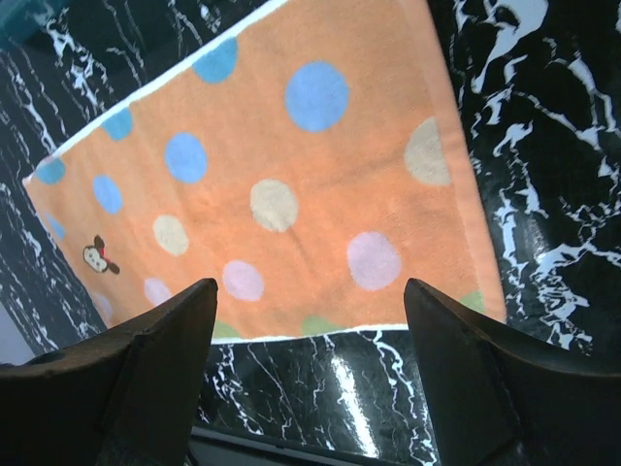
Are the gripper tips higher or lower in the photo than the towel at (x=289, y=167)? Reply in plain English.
The gripper tips are lower in the photo.
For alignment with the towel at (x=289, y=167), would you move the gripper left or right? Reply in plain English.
Left for the towel at (x=289, y=167).
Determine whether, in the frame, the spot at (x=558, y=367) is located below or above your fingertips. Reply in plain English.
In the frame, the spot at (x=558, y=367) is below the fingertips.
